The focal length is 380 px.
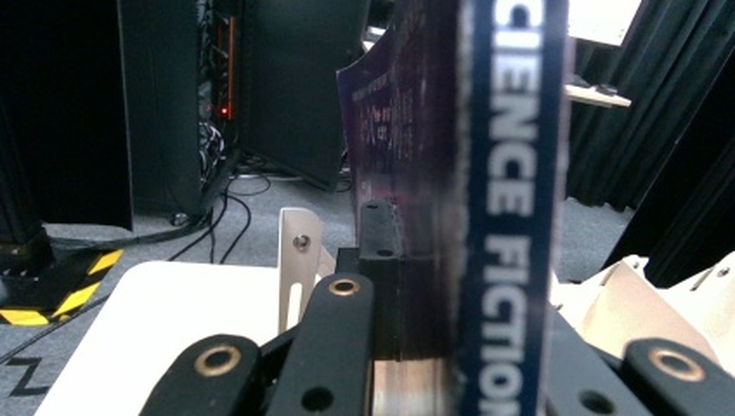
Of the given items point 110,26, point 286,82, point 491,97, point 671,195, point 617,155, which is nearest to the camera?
point 491,97

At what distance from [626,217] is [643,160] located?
1.227 feet

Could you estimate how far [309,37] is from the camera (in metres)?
1.521

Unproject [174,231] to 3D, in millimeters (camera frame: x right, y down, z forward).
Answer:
(-712, 83, 1378)

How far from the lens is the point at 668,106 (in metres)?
2.212

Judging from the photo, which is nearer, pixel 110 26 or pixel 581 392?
pixel 581 392

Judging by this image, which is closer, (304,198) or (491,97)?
(491,97)

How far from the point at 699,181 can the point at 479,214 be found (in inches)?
64.94

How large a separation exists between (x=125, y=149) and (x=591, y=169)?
2438 mm

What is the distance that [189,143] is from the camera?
130.3 centimetres

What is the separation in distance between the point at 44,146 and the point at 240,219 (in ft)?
2.260

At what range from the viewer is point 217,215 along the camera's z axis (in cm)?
154.7

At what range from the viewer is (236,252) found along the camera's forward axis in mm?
1381

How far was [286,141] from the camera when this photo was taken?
1.794m

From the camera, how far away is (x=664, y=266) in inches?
53.52

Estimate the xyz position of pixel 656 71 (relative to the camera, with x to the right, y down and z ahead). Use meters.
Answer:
(1.656, -0.786, 2.143)

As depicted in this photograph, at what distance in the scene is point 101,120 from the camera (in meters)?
0.958

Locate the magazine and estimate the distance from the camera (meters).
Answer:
(507, 215), 0.041 meters
